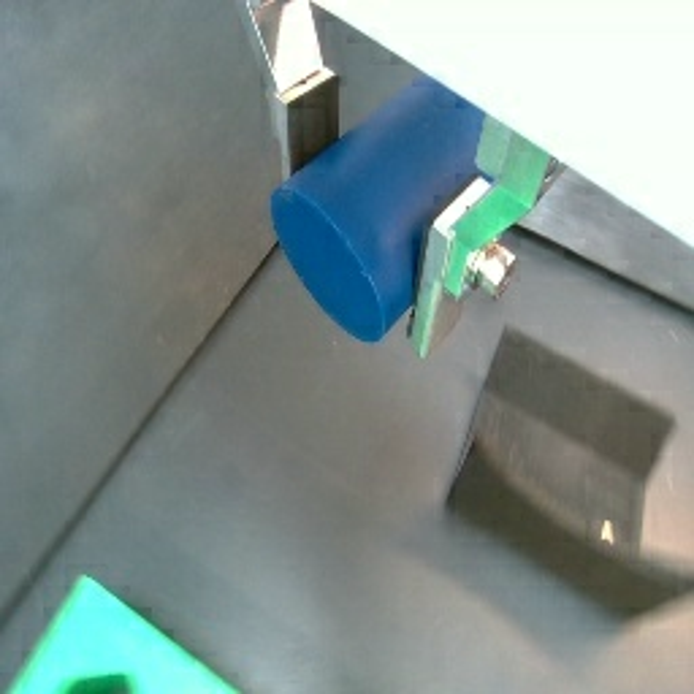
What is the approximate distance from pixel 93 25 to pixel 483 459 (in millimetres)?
336

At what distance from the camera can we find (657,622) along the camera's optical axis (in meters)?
0.260

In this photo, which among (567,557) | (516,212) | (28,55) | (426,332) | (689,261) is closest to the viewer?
(516,212)

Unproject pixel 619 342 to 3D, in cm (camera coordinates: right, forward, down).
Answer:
(23.6, 35.4, -0.4)

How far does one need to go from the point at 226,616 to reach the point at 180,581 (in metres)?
0.035

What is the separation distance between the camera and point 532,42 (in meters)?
0.065

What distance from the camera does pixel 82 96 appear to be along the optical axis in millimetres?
288

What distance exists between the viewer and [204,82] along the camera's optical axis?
346 mm

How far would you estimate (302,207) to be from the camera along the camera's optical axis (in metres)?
0.133

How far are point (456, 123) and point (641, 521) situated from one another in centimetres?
25.5

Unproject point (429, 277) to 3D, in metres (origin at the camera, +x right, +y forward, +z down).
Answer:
(0.025, 0.119, -0.015)

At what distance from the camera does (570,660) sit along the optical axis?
250 mm

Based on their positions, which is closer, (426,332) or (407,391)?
(426,332)

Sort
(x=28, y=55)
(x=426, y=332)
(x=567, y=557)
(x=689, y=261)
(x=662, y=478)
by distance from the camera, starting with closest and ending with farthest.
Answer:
(x=426, y=332) < (x=567, y=557) < (x=28, y=55) < (x=662, y=478) < (x=689, y=261)

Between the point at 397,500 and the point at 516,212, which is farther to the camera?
the point at 397,500

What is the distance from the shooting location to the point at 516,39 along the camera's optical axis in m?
0.067

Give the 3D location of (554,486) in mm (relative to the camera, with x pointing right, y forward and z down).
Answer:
(148, 290, 70)

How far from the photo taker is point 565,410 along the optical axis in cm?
30.4

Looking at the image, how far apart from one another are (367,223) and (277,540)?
20.2 centimetres

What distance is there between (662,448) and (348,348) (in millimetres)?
227

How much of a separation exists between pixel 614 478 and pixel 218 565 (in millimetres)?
272

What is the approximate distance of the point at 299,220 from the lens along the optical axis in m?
0.138
